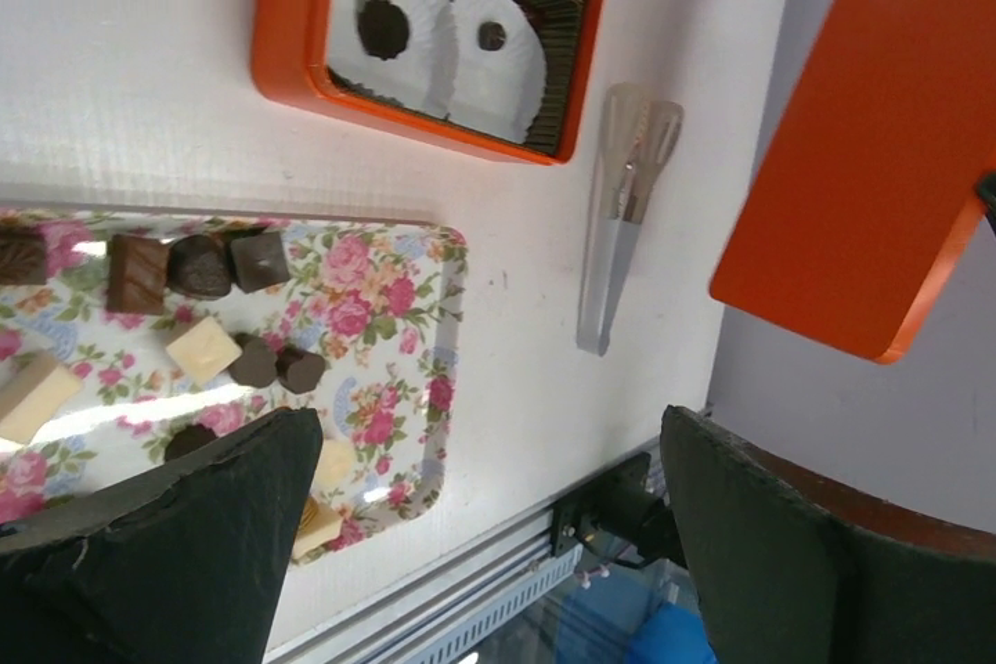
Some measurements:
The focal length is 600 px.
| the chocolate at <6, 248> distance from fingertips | 20.4 centimetres |
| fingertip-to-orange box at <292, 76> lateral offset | 8.8 centimetres to the left |
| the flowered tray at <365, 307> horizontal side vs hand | Left |
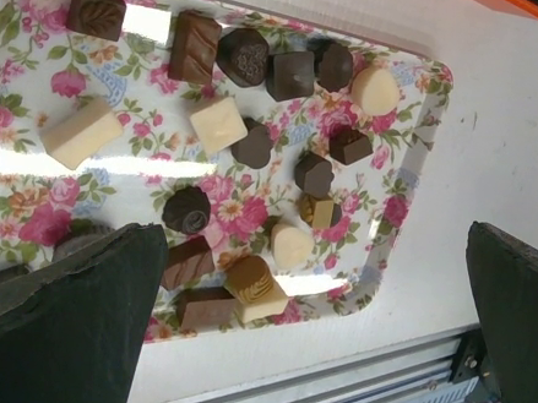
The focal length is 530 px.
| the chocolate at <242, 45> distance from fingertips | 16.5 centimetres |
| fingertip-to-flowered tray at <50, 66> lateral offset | 12.6 centimetres to the left |
